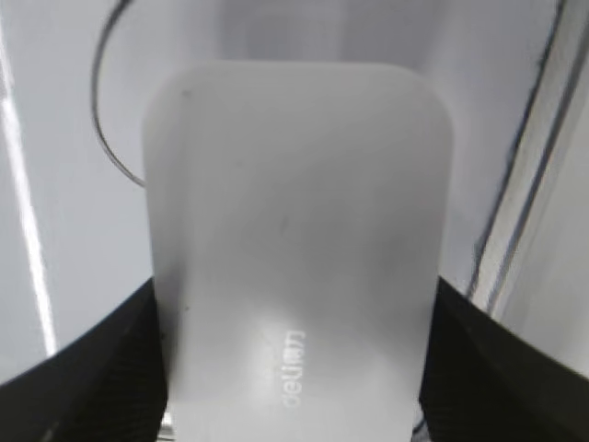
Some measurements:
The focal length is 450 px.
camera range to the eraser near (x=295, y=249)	3.9 inches
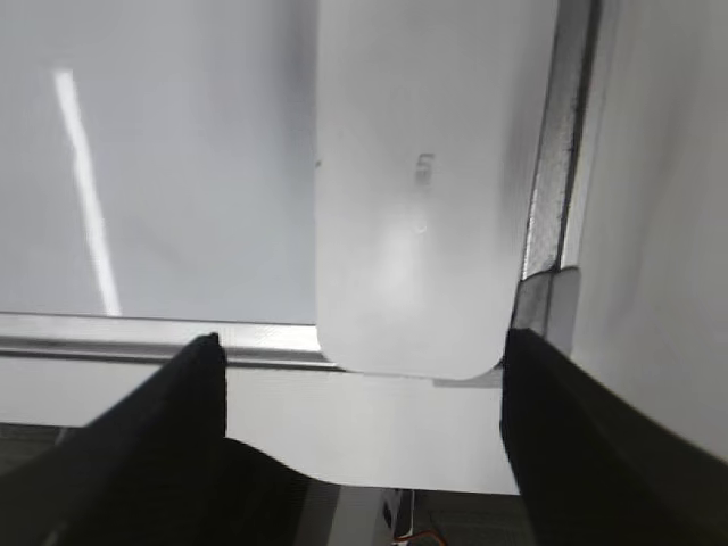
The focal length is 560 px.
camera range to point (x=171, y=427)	3.6 inches
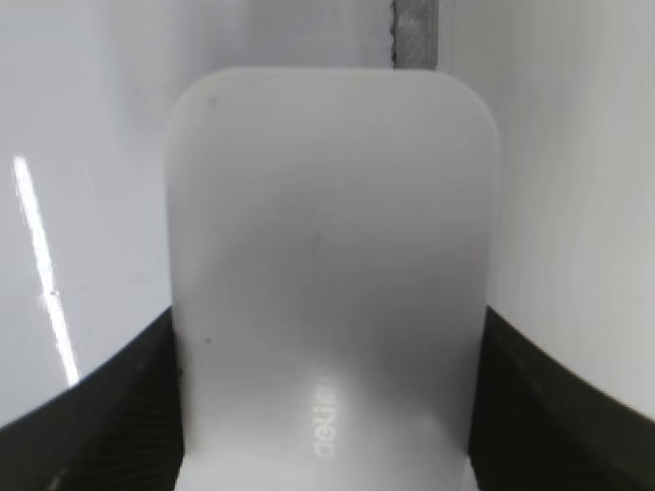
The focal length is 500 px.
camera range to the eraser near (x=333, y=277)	3.9 inches
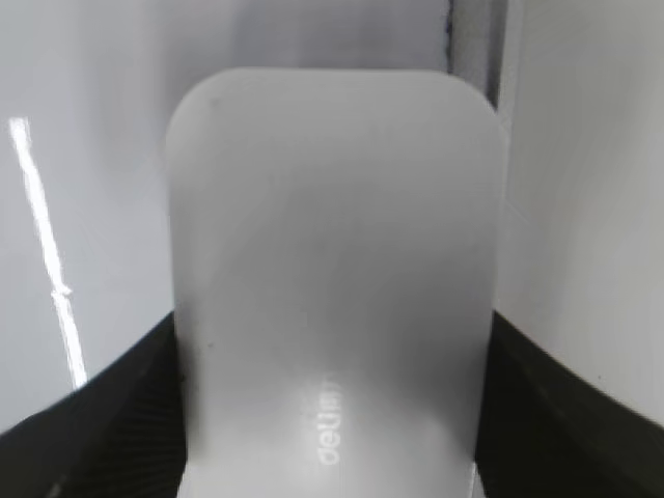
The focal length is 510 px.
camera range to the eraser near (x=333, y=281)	3.8 inches
